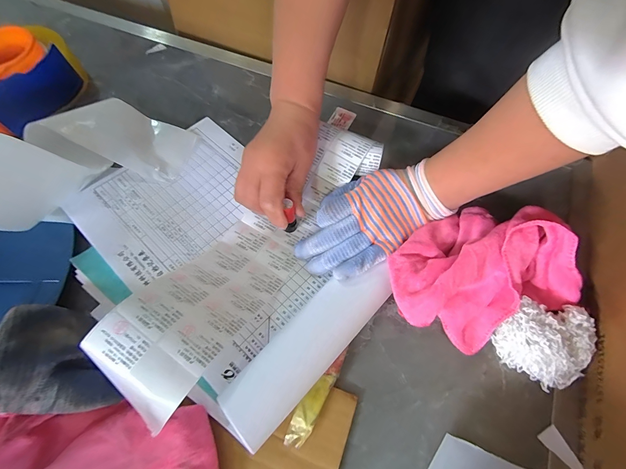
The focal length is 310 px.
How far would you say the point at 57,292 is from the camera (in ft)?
1.010

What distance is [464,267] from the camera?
0.277 meters

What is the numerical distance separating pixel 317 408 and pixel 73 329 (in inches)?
8.58

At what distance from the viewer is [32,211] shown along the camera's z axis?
30.4cm

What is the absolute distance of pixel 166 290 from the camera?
0.260m

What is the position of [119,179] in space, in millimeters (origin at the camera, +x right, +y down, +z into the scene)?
(-227, -65, 363)

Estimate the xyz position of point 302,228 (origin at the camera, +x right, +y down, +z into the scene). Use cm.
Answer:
(-1.2, -0.6, 35.0)

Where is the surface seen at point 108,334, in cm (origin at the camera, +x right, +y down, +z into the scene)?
(-15.0, 7.3, 22.7)

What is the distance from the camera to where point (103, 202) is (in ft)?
1.138

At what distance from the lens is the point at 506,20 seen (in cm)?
44.4

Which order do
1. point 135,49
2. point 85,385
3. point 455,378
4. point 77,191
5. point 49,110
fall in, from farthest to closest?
1. point 135,49
2. point 49,110
3. point 77,191
4. point 455,378
5. point 85,385

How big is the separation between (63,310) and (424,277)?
0.332 m

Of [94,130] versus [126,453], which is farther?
[94,130]

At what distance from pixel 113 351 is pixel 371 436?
0.223 meters

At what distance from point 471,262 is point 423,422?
0.150 m

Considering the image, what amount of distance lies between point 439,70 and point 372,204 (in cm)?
41.8

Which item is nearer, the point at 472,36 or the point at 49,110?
the point at 49,110

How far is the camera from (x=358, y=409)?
0.280 meters

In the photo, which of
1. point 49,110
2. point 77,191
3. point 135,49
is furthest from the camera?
point 135,49

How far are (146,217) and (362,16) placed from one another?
0.356 meters

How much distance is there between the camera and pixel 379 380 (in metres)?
0.291

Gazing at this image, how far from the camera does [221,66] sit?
18.52 inches
